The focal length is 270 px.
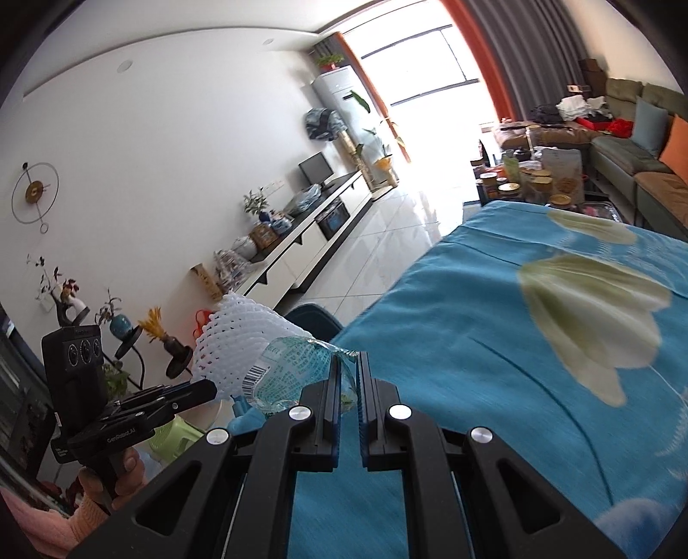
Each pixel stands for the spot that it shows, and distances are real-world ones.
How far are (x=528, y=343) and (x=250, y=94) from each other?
310.3 centimetres

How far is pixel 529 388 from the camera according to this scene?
132mm

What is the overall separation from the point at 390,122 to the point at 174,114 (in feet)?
8.781

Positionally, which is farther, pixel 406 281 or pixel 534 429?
pixel 406 281

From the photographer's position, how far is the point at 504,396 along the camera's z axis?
0.137 meters

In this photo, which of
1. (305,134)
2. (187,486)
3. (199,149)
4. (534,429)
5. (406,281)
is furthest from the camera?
(305,134)

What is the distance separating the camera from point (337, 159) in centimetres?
307.1

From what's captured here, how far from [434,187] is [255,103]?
2.161 meters

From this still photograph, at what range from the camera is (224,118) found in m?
1.872

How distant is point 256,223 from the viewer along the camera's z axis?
2208mm

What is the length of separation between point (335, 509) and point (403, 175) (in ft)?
12.124

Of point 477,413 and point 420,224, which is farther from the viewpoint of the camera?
point 420,224

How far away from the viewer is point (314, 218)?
2.264 m

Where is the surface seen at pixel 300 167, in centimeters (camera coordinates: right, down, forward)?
(-50.3, -137.4, 255.4)

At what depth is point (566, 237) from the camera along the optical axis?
201mm

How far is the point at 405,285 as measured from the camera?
0.274 metres

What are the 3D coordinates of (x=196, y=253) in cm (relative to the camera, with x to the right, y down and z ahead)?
(-115.3, -33.1, 176.5)
